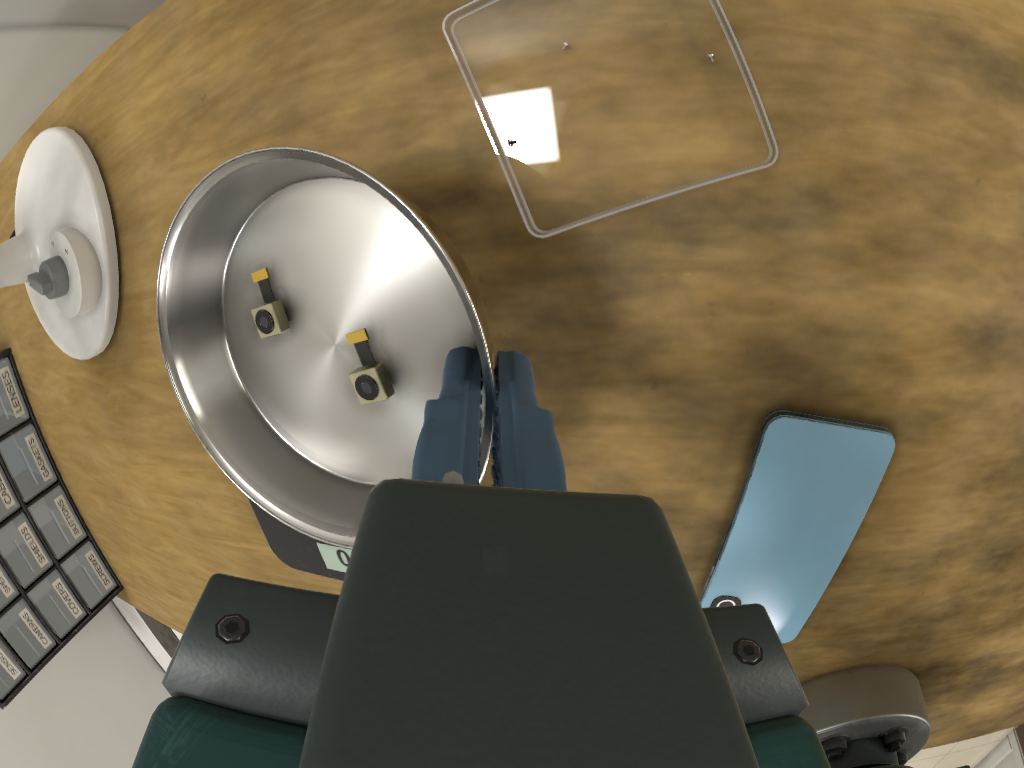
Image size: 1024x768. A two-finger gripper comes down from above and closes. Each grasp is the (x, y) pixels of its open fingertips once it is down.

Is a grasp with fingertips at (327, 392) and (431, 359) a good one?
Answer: Yes

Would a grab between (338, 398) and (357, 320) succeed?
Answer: No

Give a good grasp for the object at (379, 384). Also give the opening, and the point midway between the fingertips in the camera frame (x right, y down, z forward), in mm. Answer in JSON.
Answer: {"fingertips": [[342, 387], [415, 371]], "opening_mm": 36, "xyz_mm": [-50, -2, 182]}

